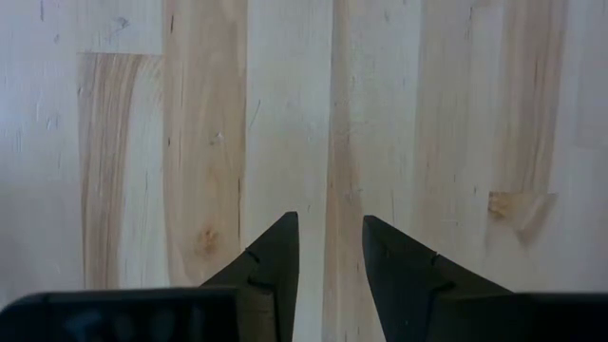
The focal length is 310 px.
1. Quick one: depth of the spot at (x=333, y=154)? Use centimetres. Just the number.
16.4
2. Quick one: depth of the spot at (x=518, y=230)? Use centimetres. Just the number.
17.1
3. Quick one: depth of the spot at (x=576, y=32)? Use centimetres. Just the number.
16.1
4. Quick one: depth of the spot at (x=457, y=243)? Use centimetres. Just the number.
17.1
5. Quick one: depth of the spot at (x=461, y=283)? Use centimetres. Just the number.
6.1
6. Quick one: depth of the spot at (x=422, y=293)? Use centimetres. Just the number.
6.4
